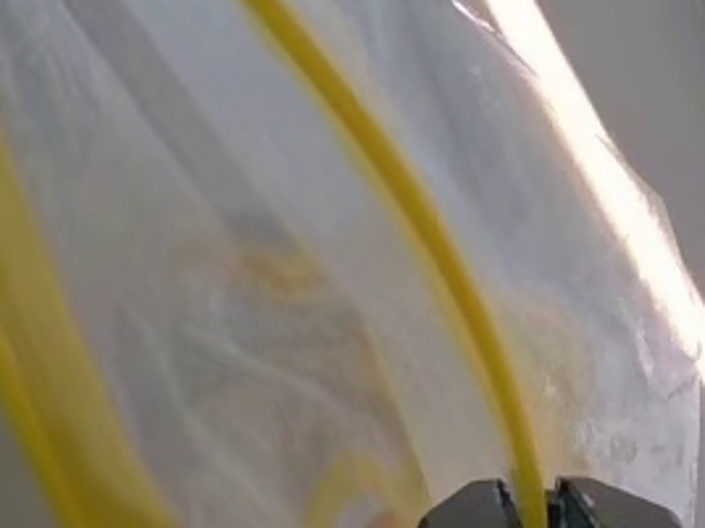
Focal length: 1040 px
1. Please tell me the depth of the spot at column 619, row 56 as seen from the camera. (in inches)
around 12.1 in
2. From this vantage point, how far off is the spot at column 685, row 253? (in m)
around 0.284 m
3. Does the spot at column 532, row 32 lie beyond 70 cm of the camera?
nope
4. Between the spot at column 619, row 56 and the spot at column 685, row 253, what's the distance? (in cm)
around 6.4 cm
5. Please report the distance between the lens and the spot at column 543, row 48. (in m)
around 0.275 m
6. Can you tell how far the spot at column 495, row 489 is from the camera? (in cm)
around 8.5 cm
